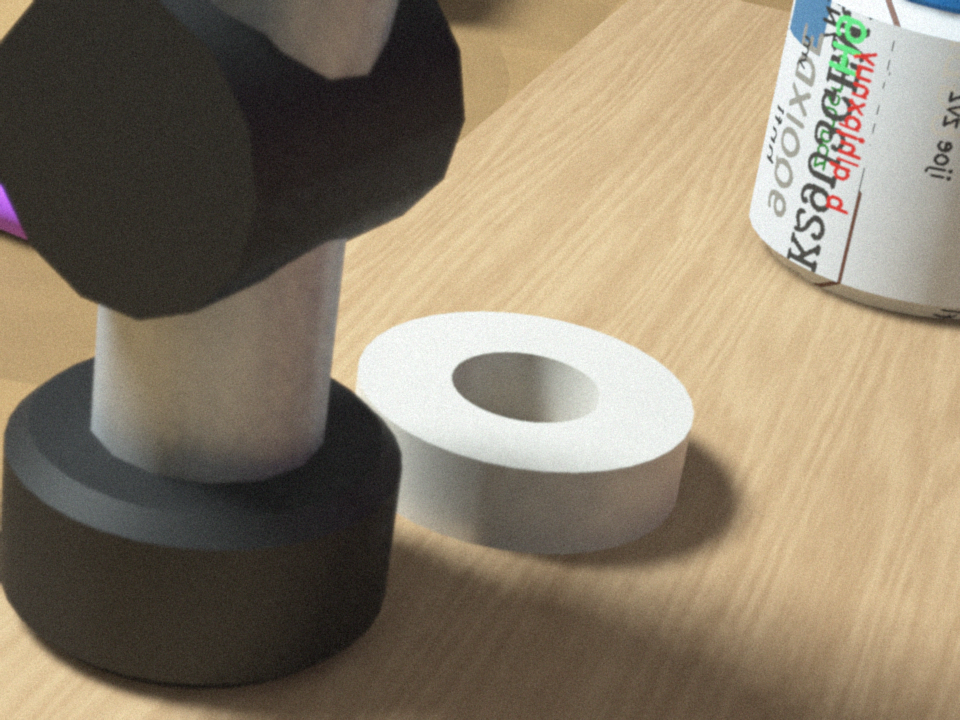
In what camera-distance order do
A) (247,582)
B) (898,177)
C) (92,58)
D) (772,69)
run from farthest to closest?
(772,69), (898,177), (247,582), (92,58)

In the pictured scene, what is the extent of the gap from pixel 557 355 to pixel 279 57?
0.494ft

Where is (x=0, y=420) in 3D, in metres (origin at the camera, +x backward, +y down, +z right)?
(-0.425, 0.013, -0.101)

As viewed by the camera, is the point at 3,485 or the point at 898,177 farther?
the point at 898,177

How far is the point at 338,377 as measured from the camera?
460 mm

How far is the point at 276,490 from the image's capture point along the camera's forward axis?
344 mm

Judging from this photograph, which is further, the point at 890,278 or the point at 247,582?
the point at 890,278

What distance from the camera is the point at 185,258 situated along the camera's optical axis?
12.25 inches

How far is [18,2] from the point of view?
0.674m

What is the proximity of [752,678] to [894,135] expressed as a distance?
7.43 inches

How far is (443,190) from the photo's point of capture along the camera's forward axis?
1.874ft

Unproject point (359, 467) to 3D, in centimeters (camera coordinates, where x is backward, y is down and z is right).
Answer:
(-35.4, 1.9, -2.1)

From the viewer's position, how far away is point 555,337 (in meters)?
0.450

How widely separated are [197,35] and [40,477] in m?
0.087

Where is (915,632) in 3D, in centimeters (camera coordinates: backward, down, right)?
(-39.7, 5.4, 8.6)

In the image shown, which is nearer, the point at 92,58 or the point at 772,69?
the point at 92,58

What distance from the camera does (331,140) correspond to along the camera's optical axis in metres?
0.314

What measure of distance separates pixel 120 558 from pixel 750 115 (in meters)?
0.383

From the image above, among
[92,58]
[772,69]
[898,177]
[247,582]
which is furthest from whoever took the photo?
[772,69]

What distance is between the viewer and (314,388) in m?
0.347

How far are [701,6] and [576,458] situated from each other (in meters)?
0.412

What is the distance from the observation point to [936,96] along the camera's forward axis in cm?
50.5
